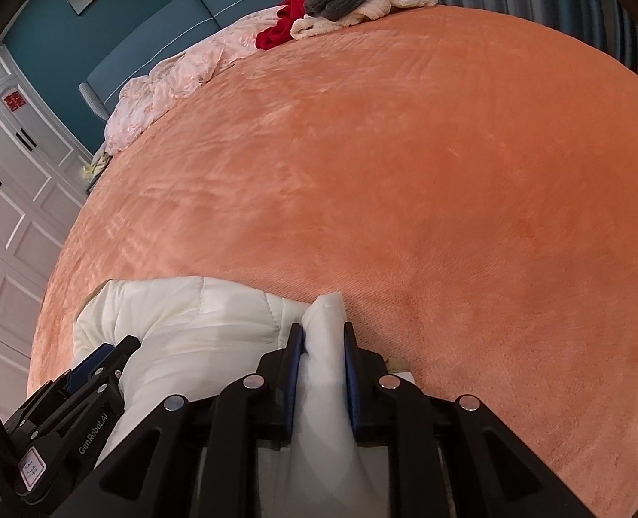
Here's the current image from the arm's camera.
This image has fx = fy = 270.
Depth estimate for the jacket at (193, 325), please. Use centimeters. 12.8 cm
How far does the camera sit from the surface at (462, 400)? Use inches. 2.5 in
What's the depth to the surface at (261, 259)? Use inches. 6.5 in
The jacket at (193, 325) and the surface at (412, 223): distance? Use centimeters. 13.0 cm
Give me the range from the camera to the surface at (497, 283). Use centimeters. 9.9 cm
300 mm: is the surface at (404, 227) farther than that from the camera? no
